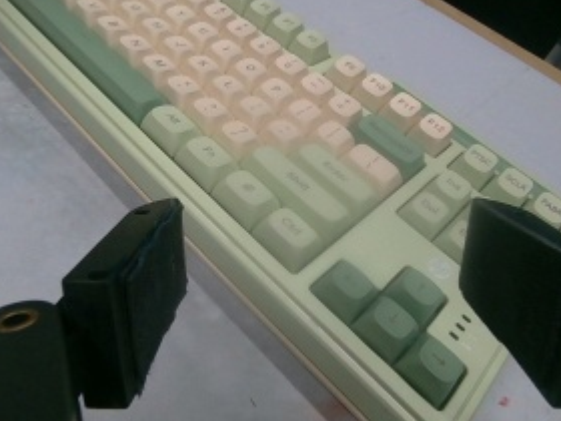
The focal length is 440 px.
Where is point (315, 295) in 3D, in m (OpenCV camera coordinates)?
(0.012, 0.030, 0.153)

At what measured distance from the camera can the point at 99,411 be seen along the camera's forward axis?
132 mm

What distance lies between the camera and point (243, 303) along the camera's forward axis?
0.552ft

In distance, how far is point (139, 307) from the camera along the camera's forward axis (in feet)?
0.24

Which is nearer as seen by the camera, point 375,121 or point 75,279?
point 75,279

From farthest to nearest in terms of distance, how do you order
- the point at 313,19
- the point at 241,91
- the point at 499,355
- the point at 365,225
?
the point at 313,19
the point at 241,91
the point at 365,225
the point at 499,355

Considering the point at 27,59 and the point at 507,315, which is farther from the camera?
the point at 27,59

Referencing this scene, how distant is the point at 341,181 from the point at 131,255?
0.395 ft

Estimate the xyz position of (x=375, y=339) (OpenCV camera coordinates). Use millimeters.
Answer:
(32, 43, 143)

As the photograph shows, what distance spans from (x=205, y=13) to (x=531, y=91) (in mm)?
283

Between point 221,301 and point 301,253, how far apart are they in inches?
1.46

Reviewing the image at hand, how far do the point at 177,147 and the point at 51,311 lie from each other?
120mm

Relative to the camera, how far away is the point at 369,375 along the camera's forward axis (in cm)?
14.0

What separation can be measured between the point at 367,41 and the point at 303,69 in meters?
0.15

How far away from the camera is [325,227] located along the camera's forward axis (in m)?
0.17

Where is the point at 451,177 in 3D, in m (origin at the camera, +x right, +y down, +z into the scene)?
(0.077, -0.015, 0.195)

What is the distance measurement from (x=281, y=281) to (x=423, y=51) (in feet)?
0.95

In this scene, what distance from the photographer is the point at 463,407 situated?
0.14m

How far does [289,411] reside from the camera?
0.15 m

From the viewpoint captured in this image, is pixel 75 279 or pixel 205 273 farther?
pixel 205 273

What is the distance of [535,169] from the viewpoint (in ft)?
0.94

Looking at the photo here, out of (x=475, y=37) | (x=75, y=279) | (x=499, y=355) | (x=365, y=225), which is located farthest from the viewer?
(x=475, y=37)

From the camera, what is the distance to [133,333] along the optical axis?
0.07 metres
